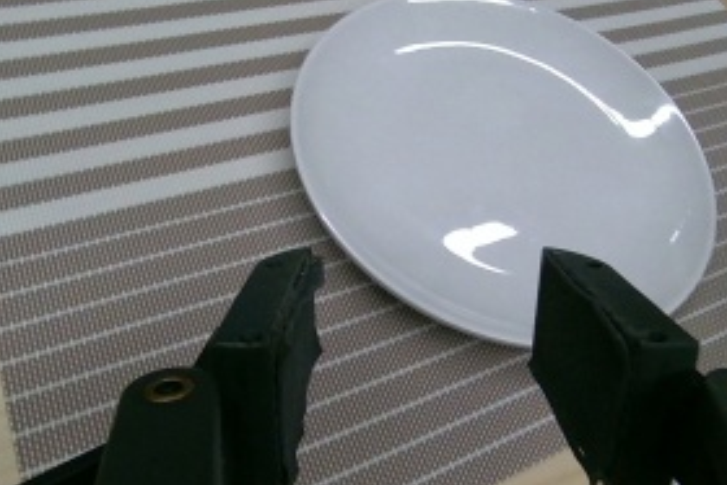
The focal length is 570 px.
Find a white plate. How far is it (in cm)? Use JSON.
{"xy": [494, 143], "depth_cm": 27.4}
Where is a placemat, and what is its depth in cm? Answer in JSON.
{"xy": [120, 63], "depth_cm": 25.8}
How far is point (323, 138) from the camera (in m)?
0.248
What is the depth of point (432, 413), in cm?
21.1
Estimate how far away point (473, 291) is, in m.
0.228
